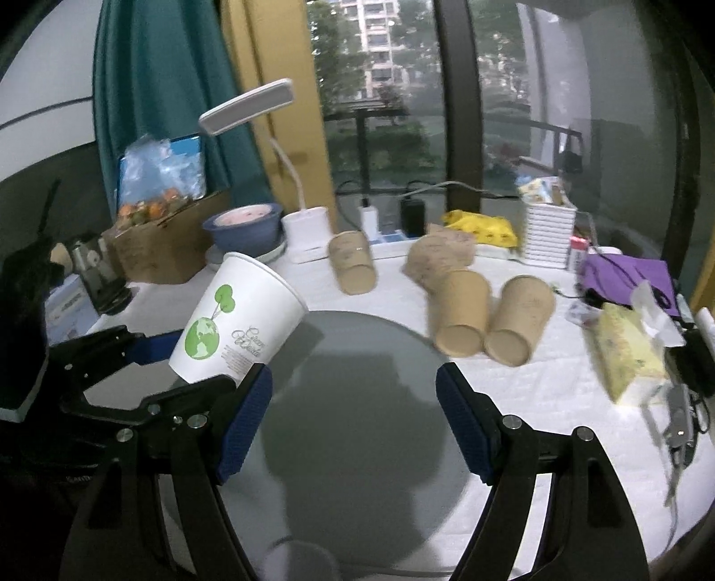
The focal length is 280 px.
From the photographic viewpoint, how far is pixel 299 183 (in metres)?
0.492

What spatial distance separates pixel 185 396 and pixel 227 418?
59mm

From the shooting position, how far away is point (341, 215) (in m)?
0.567

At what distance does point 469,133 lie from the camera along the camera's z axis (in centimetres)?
45.9

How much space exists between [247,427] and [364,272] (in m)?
0.316

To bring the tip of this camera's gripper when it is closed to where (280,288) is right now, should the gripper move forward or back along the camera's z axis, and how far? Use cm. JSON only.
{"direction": "forward", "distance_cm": 2.9}

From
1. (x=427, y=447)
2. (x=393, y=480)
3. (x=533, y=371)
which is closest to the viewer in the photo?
(x=393, y=480)

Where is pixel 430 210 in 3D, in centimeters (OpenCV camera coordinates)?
(17.9, -19.5, 61.3)

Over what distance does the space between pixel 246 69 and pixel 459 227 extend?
1.646ft

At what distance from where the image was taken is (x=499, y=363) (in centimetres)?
25.9

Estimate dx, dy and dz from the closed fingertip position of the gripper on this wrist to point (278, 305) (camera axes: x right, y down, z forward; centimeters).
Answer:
(-4.5, -2.9, 2.9)

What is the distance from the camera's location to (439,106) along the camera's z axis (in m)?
0.499

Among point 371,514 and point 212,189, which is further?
point 212,189

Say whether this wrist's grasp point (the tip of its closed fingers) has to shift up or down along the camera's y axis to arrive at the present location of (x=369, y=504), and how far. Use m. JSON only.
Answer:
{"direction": "down", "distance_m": 0.117}

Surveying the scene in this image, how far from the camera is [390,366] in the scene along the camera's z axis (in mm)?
276

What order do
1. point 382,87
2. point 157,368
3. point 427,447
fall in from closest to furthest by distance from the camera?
point 427,447 < point 157,368 < point 382,87

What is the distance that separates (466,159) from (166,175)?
2.167 ft

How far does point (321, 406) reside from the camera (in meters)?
0.240

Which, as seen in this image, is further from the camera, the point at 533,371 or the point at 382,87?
the point at 382,87

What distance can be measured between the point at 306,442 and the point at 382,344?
140mm

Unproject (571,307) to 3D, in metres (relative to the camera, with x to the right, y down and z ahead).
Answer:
(0.317, 0.021, 0.309)

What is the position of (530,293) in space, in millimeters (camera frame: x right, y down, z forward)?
(188, 0, 251)

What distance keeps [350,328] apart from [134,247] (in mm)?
487

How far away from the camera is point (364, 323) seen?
1.115 ft

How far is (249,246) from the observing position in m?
0.492

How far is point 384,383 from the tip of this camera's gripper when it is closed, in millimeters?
142

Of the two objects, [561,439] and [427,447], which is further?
[427,447]
